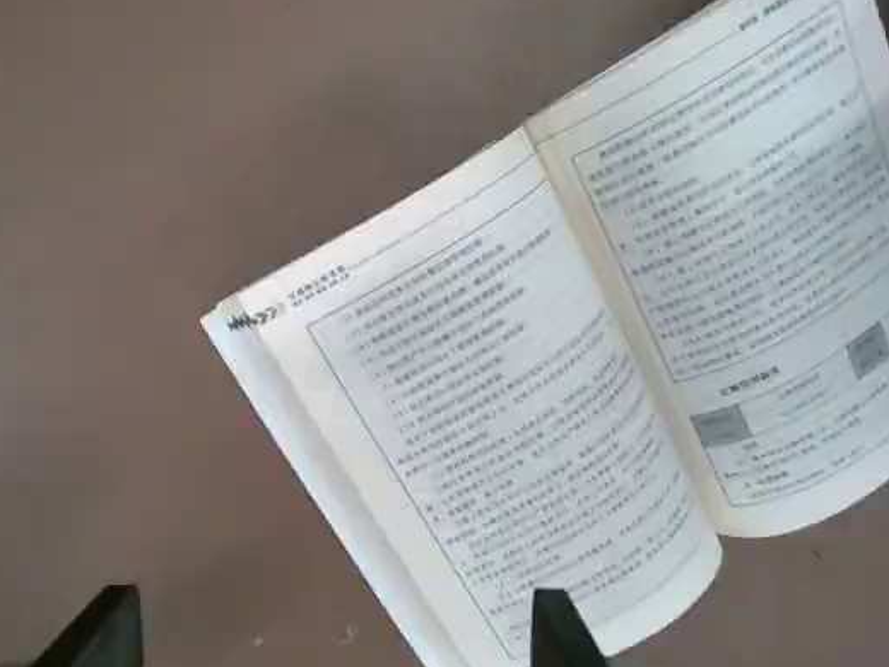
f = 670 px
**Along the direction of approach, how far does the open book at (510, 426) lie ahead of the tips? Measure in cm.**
around 13.1 cm

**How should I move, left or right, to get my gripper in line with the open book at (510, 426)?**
right

